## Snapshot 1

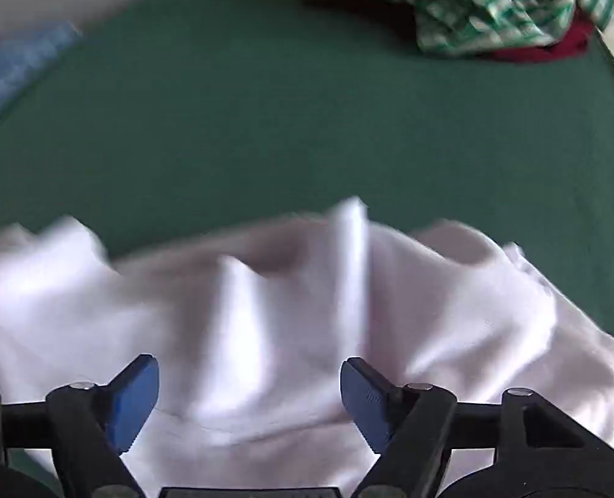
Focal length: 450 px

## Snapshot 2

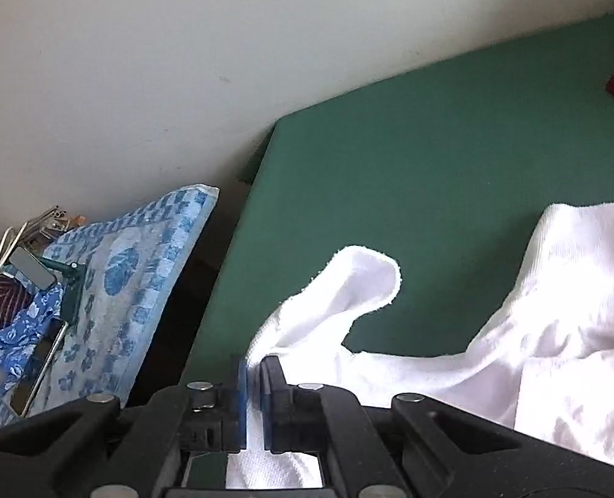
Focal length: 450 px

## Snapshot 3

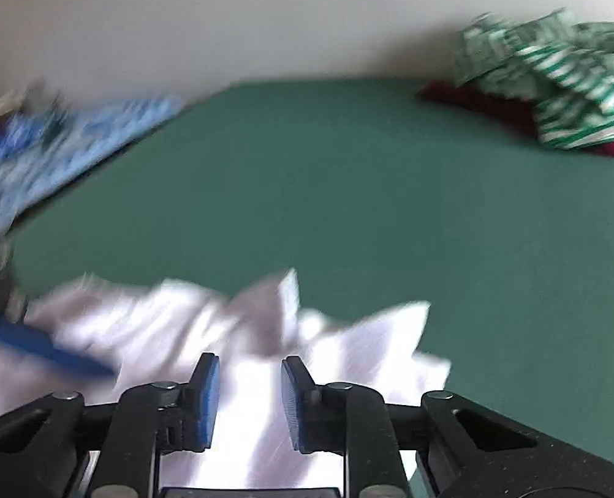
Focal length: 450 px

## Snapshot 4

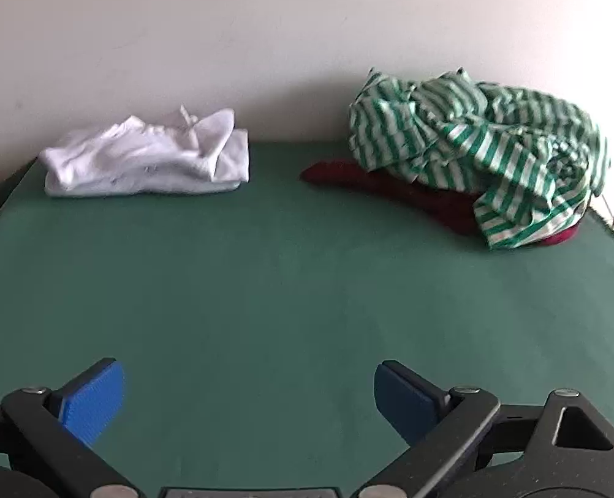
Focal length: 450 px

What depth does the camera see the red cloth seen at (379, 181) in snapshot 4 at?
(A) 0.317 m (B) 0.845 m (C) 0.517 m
(C)
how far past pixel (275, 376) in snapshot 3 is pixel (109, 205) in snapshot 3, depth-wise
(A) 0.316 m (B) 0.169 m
(A)
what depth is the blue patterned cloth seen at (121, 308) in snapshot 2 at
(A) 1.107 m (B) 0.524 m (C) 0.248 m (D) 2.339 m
(B)
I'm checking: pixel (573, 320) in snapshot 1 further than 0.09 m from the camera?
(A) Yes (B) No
(A)
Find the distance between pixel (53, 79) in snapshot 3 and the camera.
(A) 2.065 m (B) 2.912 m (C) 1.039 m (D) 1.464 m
(C)
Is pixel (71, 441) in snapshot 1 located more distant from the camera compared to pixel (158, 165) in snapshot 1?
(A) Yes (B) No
(B)
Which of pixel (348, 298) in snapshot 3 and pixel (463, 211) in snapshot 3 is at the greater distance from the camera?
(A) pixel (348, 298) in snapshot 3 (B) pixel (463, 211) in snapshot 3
(B)
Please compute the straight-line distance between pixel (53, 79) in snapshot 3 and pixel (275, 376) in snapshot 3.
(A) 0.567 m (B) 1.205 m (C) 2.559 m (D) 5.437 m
(B)
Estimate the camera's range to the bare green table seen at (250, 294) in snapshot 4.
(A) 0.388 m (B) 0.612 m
(A)
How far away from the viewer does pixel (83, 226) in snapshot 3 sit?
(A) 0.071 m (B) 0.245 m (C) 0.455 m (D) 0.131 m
(C)
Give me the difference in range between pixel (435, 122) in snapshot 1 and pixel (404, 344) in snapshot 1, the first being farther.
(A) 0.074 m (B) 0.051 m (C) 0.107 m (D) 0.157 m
(D)
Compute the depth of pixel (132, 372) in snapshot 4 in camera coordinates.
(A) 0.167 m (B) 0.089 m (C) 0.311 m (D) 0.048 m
(C)
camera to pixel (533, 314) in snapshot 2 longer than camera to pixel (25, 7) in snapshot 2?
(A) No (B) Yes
(A)
